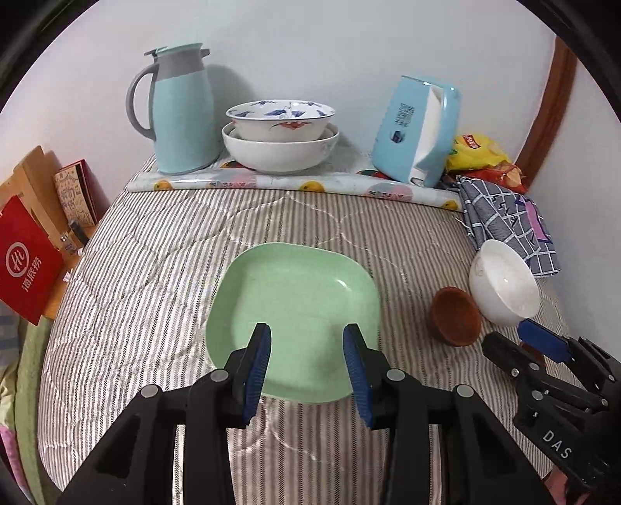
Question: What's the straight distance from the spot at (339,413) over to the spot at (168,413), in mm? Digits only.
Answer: 162

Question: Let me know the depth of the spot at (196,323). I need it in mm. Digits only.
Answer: 221

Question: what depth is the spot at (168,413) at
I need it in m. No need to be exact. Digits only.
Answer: 0.06

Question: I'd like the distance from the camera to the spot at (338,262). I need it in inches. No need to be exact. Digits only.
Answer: 9

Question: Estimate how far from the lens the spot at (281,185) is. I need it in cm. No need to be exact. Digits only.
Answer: 34

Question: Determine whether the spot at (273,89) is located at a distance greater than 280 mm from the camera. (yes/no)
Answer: Yes.

